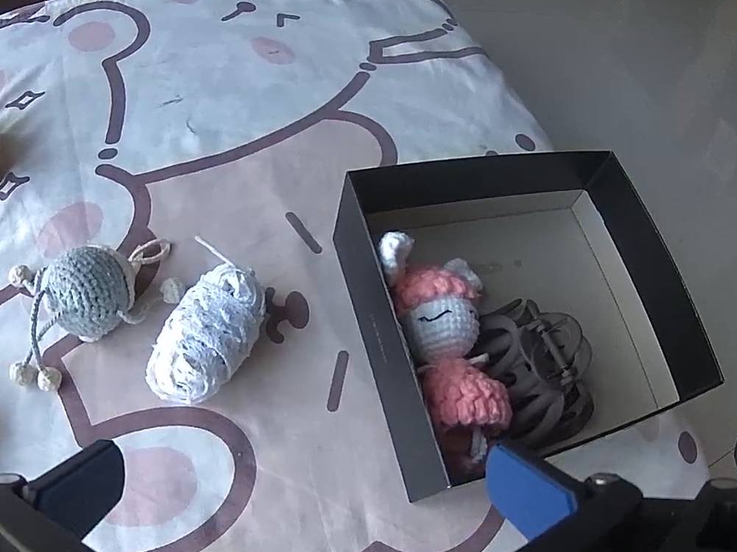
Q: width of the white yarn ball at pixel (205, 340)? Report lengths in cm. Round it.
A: 5 cm
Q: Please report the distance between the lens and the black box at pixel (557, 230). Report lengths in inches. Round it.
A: 15 in
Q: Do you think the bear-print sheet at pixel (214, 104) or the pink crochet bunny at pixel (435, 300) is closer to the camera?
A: the pink crochet bunny
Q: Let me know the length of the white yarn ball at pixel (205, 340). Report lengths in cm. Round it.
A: 8 cm
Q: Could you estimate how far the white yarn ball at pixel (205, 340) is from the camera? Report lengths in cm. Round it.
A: 28 cm
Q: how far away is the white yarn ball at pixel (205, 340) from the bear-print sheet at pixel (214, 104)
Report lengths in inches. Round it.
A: 9 in
